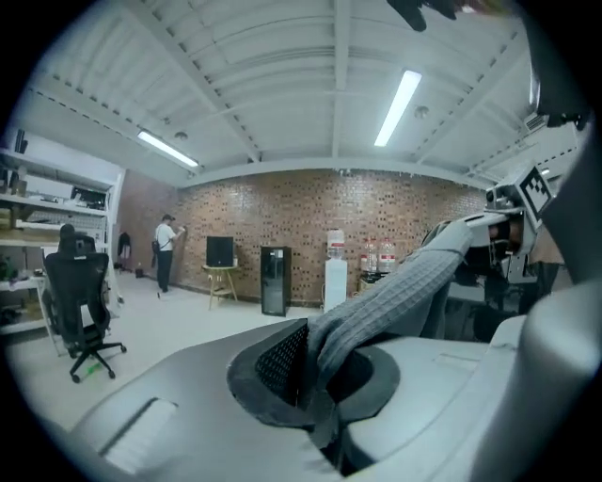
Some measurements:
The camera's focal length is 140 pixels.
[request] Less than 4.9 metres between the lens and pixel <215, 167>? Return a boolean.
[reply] true
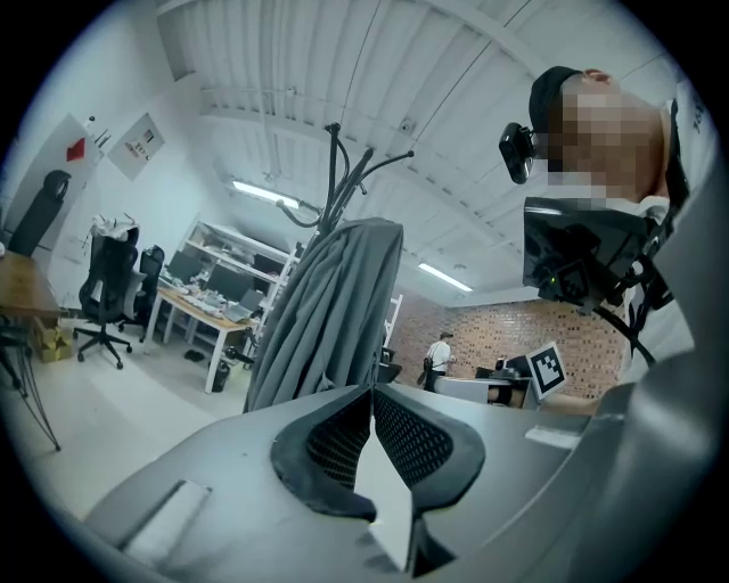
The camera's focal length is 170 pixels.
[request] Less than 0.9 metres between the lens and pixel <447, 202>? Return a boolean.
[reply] false
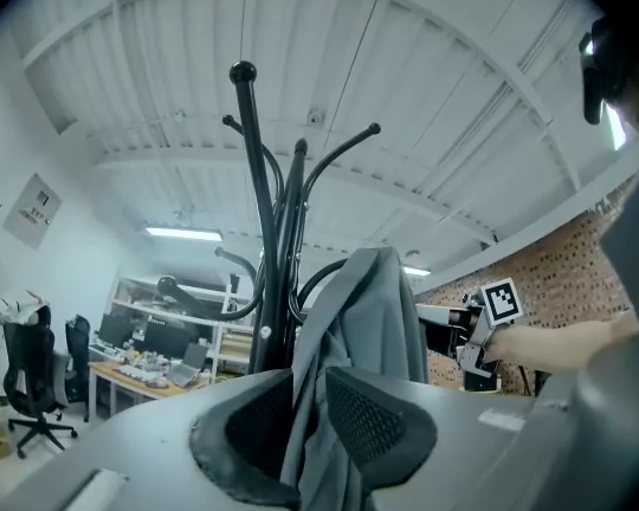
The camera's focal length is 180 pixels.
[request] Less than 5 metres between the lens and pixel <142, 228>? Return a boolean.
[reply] true
